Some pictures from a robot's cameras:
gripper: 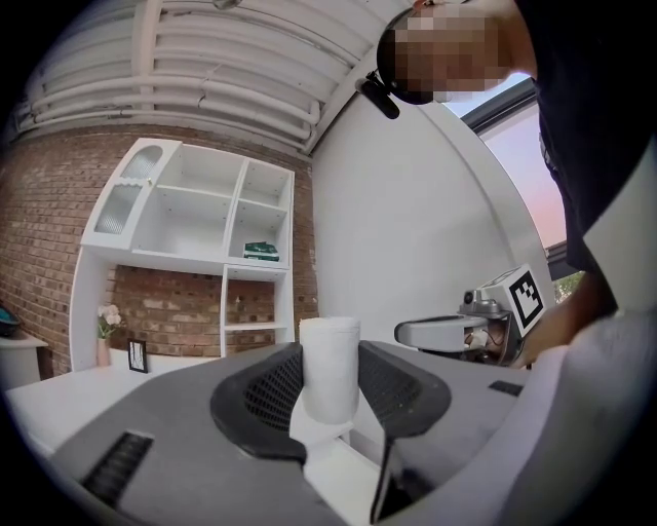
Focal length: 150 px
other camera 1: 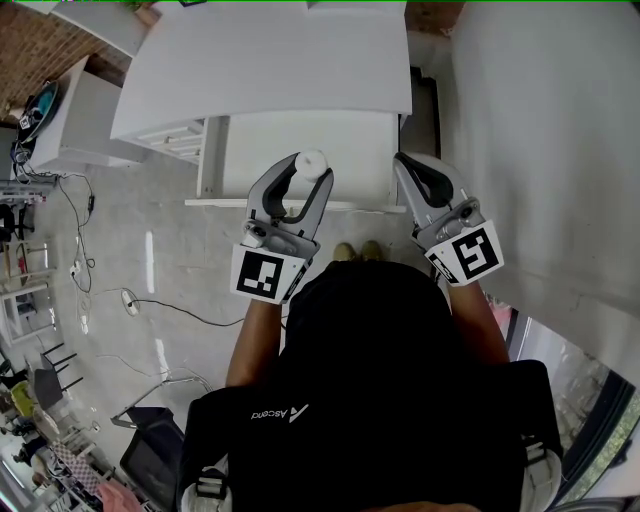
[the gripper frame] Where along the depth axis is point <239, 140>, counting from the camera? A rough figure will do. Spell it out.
one hundred thirteen centimetres
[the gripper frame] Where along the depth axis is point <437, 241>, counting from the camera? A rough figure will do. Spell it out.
fifty-seven centimetres
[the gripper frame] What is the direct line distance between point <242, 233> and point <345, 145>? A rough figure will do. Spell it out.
one hundred nine centimetres
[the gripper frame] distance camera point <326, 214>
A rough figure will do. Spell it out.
one hundred nineteen centimetres
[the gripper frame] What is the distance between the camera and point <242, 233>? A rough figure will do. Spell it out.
eighty-eight centimetres
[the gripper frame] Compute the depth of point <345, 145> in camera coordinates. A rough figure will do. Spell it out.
one hundred thirteen centimetres
